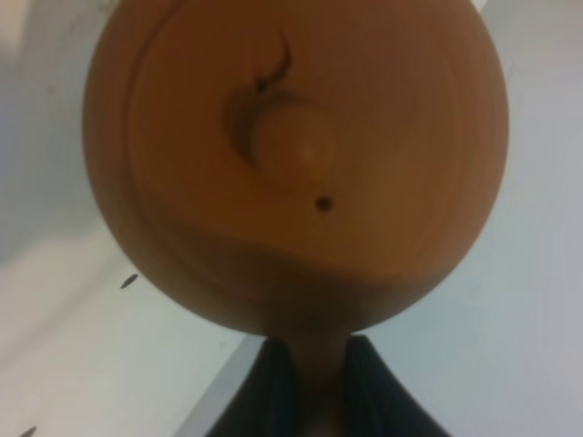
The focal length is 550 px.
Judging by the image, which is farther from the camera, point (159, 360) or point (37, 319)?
point (159, 360)

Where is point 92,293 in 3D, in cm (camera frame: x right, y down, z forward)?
(-8.4, 3.0, 23.5)

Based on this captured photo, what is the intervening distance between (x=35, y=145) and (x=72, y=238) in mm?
49

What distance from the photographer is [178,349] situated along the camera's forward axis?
354mm

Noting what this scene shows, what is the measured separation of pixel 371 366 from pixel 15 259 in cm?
13.7

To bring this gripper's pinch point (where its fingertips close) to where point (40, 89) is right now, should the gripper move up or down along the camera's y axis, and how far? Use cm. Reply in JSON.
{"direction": "up", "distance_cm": 6.7}

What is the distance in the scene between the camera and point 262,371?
99 millimetres

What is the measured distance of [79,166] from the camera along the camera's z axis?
0.182m

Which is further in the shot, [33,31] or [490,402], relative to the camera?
[490,402]

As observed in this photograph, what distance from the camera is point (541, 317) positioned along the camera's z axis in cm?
41.1

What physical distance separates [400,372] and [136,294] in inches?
10.29

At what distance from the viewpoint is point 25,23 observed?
13.7 cm

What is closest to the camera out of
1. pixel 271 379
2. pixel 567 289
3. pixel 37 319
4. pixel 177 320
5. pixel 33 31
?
pixel 271 379

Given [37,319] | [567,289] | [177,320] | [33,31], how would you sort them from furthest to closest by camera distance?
[567,289]
[177,320]
[37,319]
[33,31]

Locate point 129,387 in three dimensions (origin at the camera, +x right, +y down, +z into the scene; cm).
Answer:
(-9.5, 9.8, 32.8)

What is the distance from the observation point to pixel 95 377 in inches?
11.18

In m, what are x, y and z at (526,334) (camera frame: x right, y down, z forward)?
(0.179, 0.085, 0.419)

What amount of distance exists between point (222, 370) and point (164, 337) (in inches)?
5.38

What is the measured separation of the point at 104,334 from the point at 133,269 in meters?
0.040

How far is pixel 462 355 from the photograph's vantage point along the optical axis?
432 millimetres

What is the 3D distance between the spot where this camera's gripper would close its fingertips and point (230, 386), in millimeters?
362

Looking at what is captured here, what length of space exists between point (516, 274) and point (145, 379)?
27.0 centimetres

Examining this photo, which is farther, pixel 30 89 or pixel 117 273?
pixel 117 273

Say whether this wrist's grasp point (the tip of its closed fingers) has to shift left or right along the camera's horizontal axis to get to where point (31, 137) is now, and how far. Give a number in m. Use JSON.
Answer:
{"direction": "left", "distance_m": 0.079}

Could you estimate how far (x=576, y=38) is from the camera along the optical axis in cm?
35.4

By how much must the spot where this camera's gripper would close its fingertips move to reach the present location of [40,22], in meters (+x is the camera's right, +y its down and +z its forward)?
(-0.068, -0.081, 0.021)

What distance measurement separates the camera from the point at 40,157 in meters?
0.167
